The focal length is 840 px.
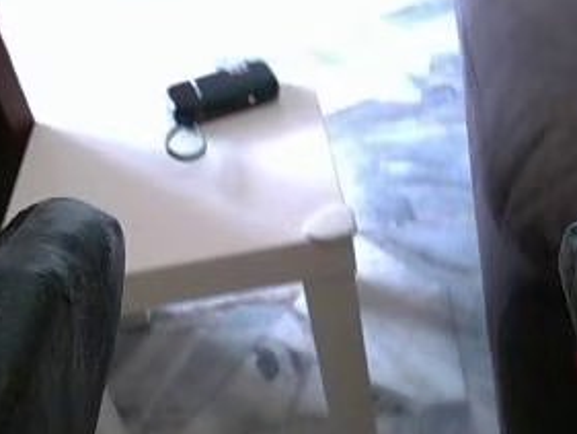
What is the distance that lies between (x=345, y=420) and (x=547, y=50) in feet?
1.74

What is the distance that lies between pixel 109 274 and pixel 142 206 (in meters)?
0.73

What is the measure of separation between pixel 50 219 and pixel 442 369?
99.0 cm

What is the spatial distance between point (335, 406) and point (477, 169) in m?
0.45

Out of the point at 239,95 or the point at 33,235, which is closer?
the point at 33,235

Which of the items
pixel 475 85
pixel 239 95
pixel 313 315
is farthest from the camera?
pixel 239 95

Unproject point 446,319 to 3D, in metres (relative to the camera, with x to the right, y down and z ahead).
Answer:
(0.210, 0.136, 1.100)

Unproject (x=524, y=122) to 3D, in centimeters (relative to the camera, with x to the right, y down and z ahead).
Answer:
(13.2, -5.3, 45.9)

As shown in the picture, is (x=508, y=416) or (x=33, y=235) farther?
(x=508, y=416)

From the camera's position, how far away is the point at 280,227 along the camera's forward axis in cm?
75.7

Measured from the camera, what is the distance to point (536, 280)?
1.481 ft

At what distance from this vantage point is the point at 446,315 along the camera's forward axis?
3.632 ft

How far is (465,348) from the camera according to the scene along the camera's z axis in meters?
1.06

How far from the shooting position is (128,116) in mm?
946

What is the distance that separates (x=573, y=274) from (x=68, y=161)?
0.84m

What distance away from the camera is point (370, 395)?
0.88 m

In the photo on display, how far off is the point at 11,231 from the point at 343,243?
0.66 meters

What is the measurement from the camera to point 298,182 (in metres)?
0.80

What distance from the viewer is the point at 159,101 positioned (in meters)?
0.96

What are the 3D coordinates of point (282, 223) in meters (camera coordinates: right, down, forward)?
(-0.006, 0.005, 0.761)

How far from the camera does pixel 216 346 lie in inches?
44.07

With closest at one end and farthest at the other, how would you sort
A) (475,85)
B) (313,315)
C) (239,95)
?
(475,85), (313,315), (239,95)
